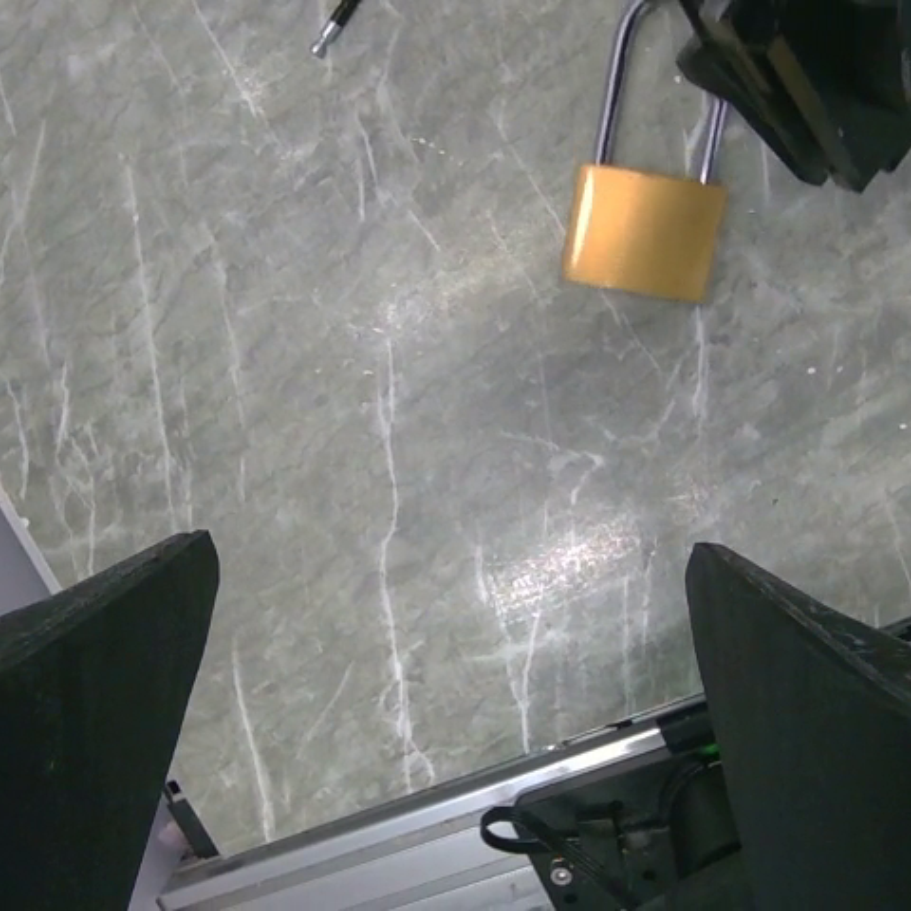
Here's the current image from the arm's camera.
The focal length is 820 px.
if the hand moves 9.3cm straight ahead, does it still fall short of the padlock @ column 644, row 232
Yes
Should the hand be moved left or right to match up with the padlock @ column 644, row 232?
Right
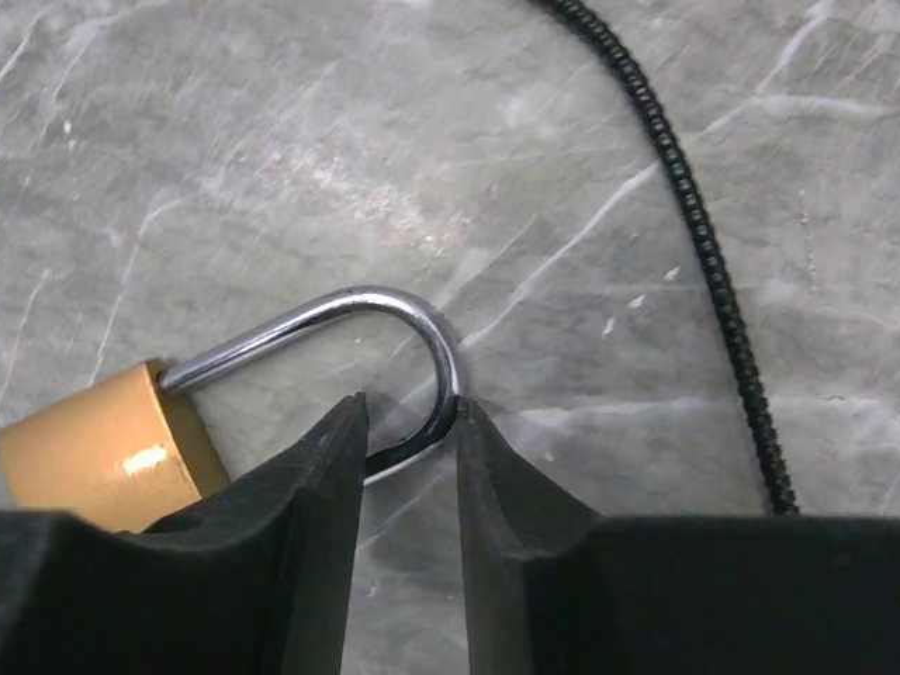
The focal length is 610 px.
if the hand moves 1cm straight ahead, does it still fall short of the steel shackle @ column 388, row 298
Yes
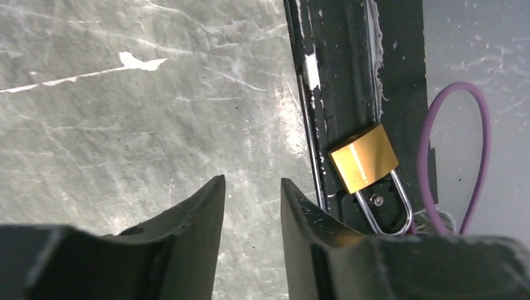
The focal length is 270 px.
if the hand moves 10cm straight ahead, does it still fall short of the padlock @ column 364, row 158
No
